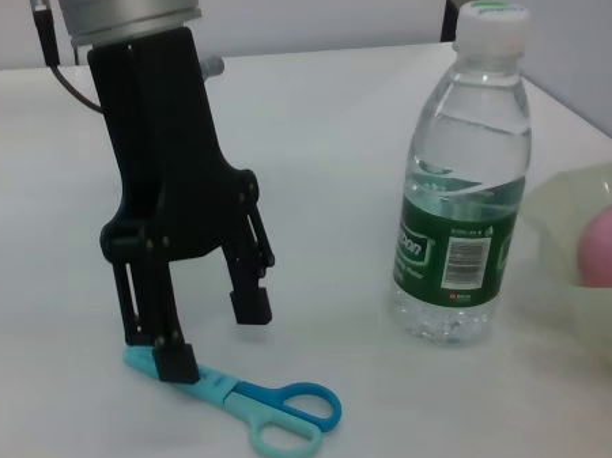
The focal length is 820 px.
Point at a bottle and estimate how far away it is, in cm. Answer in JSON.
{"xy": [469, 152], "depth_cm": 39.1}
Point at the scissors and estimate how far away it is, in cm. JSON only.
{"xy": [261, 405], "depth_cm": 40.3}
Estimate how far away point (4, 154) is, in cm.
65.1
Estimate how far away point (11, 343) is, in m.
0.452
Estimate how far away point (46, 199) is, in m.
0.591
